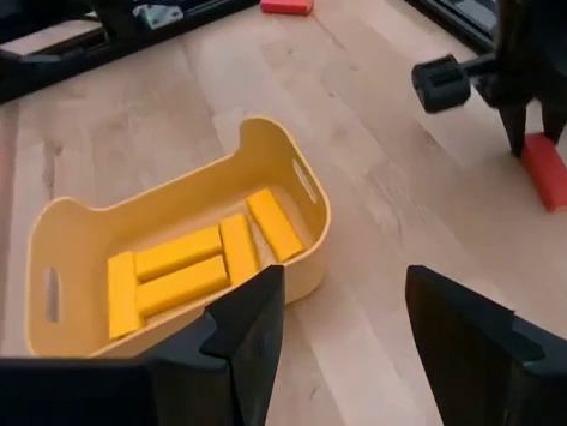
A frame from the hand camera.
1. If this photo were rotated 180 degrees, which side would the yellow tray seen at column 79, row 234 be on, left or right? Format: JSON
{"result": "right"}
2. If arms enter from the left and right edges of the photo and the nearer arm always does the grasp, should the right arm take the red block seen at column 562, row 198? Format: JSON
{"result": "yes"}
